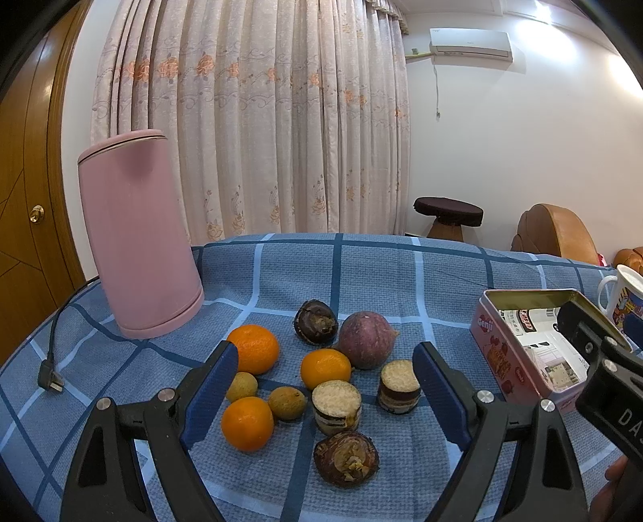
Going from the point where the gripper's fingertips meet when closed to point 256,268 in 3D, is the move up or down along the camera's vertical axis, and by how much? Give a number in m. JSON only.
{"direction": "up", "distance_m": 0.045}

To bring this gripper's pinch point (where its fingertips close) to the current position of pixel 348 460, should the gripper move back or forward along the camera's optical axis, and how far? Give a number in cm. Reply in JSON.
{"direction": "back", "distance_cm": 1.8}

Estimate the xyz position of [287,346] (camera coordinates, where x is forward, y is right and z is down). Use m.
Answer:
(0.233, -0.035, 0.068)

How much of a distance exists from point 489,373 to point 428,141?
252.6 centimetres

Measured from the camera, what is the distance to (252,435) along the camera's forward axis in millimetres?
124

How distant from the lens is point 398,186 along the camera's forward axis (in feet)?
6.996

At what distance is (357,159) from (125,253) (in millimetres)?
1615

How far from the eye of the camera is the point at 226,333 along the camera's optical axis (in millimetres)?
246

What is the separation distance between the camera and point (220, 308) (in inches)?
11.26

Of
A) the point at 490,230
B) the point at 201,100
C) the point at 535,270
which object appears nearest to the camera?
the point at 535,270

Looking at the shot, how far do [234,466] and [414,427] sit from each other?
0.423 ft

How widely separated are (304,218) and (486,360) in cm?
127.1

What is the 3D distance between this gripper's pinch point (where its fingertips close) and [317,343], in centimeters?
10.1

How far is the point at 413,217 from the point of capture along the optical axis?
2451 millimetres

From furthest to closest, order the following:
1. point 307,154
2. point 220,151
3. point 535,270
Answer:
point 307,154 → point 220,151 → point 535,270

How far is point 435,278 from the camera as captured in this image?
0.939ft

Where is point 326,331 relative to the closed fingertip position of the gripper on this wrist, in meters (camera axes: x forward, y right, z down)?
(0.099, 0.003, 0.017)

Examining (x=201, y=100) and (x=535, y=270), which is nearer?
(x=535, y=270)

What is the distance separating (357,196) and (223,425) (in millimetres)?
1704

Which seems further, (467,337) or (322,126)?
(322,126)

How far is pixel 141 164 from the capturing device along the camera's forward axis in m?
0.176

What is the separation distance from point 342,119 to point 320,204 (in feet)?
1.984

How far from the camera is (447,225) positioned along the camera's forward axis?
6.024 feet

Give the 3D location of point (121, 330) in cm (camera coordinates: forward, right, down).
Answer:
(23.0, -25.7, 6.8)

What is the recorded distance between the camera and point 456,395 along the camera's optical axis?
6.9 centimetres

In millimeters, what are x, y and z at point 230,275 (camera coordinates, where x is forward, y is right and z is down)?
(328, -129, -2)
